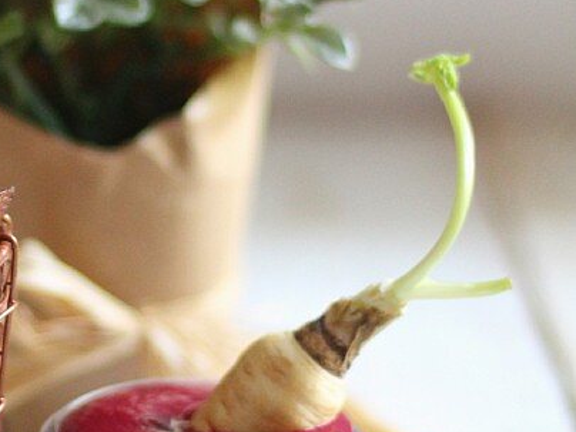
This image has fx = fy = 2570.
Prompt: Which sits in front relative to the camera, the green sprout on root at <462, 196> or the point at <60, 327>? Answer in a sentence.
Response: The green sprout on root at <462, 196> is nearer.

Prompt: Which sits in front relative to the camera, the point at <43, 357> or the point at <176, 428>? Answer in a sentence.
Response: The point at <176, 428> is nearer.

Prompt: Is the point at <104, 114> nearer than 200 cm to the camera or not?
Response: Yes

Prompt: Tell me the distance between the green sprout on root at <462, 196> and the point at <43, 357>. Tell me briefly.
Response: Roughly 18.6 cm.

